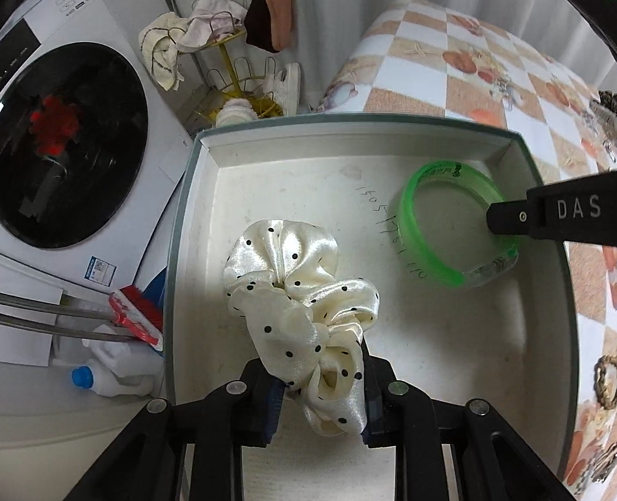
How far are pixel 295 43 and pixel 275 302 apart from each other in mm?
873

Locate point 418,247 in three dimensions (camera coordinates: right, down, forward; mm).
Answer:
(55, -2, 126)

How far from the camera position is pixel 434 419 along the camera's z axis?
0.056 m

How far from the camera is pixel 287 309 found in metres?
0.097

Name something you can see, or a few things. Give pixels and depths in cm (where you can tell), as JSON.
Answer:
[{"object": "bottle", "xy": [109, 376], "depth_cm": 51.2}, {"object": "gold rack", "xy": [228, 66], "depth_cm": 65.7}, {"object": "translucent green bangle", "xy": [413, 229]}, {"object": "shallow white box", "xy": [274, 190], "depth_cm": 16.0}, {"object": "washing machine", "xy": [57, 146]}, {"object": "cream polka-dot satin scrunchie", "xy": [300, 311], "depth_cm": 9.7}]

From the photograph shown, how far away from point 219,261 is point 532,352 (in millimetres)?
201

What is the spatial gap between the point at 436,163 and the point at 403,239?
53 millimetres

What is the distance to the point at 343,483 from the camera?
0.332 ft

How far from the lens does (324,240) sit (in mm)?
118

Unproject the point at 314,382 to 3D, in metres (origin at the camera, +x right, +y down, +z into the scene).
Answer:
(0.002, 0.045, 0.083)

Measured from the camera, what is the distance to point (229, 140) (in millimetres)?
143

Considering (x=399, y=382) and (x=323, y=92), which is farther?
(x=323, y=92)

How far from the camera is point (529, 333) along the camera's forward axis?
117 millimetres

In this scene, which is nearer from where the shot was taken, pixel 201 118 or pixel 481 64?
pixel 481 64

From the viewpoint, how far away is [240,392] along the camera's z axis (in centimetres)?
7.2

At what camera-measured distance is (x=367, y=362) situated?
0.087m

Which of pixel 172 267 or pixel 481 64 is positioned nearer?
pixel 172 267

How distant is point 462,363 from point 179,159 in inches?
37.68
